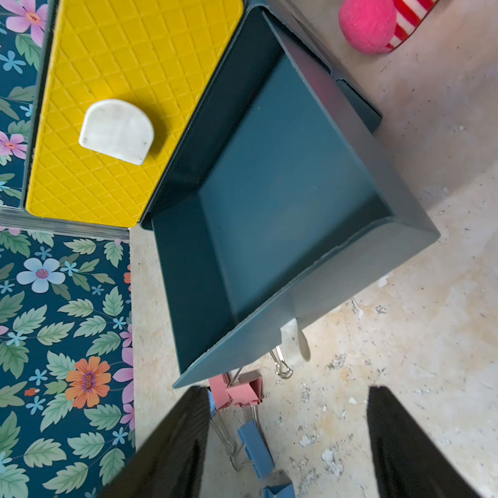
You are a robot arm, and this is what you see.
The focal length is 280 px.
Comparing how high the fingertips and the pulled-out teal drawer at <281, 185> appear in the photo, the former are lower.
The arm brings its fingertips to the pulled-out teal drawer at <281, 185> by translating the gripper 0.2cm to the left, 3.0cm up and 14.4cm forward.
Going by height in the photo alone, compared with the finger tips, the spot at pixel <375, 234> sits higher.
